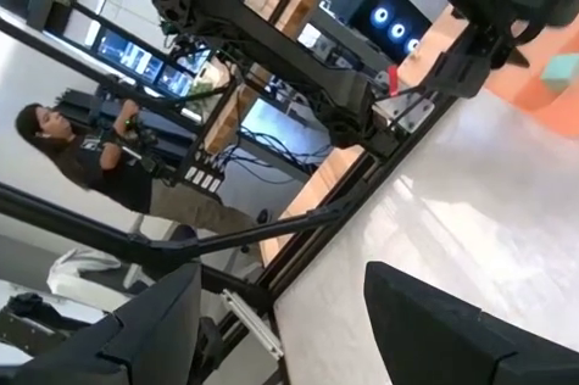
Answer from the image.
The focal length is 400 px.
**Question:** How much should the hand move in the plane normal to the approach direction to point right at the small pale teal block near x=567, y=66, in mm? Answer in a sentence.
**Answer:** The gripper should go 301 millimeters to the right and 60 millimeters up.

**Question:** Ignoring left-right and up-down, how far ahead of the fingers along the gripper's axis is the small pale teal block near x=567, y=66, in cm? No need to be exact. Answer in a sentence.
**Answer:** For the fingertips to be even with the small pale teal block near x=567, y=66, the arm must advance 32 centimeters.

